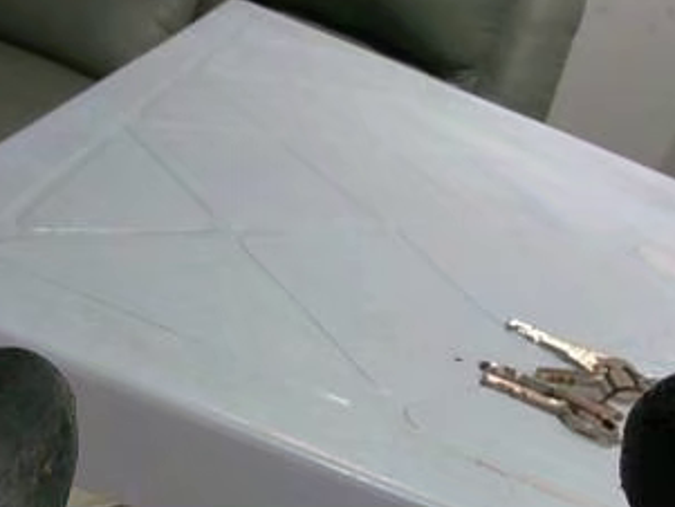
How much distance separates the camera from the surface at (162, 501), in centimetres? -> Approximately 24.9 cm.
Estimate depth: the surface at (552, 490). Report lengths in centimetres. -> 28.7 cm, roughly.
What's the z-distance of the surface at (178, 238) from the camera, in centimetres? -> Its depth is about 35.2 cm.
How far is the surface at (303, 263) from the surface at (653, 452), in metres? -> Around 0.289 m.
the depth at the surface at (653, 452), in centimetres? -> About 9.6 cm from the camera.
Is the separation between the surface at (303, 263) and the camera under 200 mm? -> no
